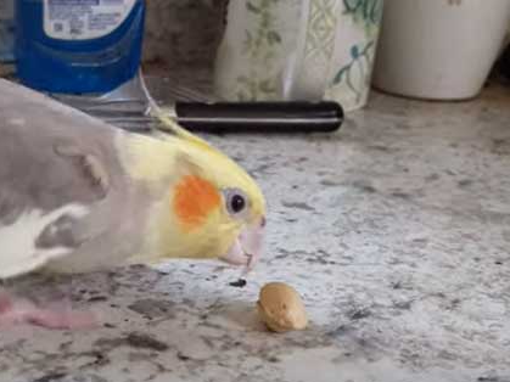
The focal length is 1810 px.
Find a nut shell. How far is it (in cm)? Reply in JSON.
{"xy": [281, 308], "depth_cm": 53.9}
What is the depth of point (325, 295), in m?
0.567
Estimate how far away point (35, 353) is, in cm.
52.0
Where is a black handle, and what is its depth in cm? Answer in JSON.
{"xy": [261, 116], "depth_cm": 70.9}
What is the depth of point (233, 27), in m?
0.733
